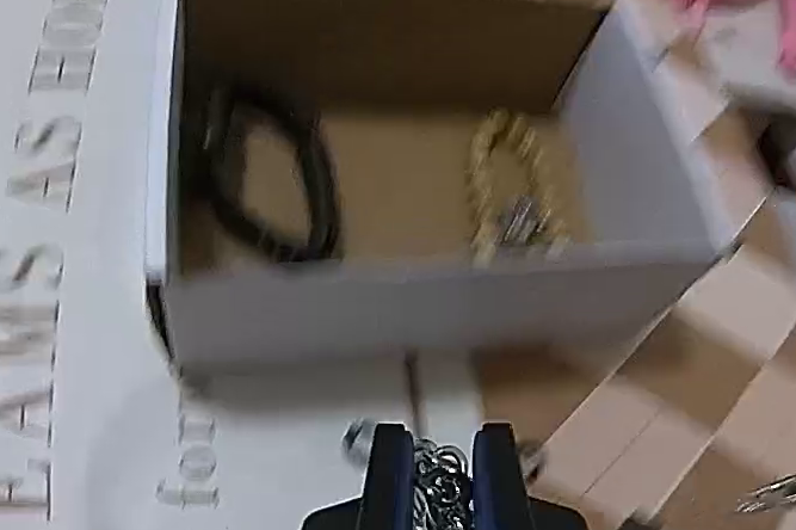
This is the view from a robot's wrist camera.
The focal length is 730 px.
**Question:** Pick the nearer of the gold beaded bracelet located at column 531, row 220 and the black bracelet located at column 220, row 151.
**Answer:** the black bracelet

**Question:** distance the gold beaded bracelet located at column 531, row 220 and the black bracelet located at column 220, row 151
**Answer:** 0.125 m

